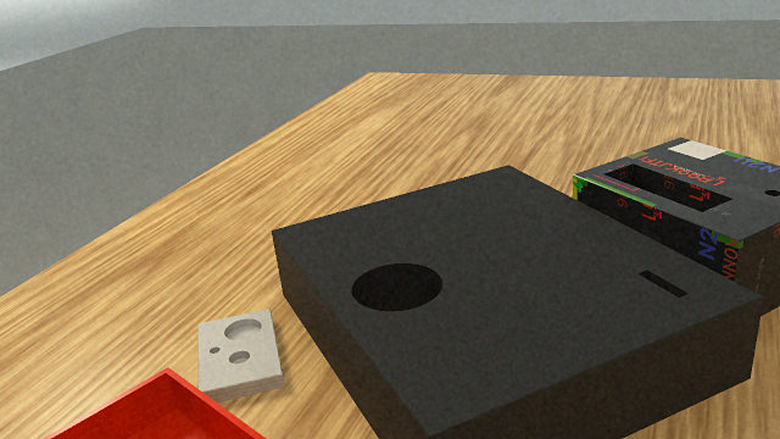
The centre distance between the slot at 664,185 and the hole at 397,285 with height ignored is 17.2 cm.
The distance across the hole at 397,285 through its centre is 4.6 cm.
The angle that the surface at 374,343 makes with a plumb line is 90 deg.
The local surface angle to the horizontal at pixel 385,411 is 90 deg.
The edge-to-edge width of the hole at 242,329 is 2.1 cm.
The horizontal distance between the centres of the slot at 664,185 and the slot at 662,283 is 9.4 cm.
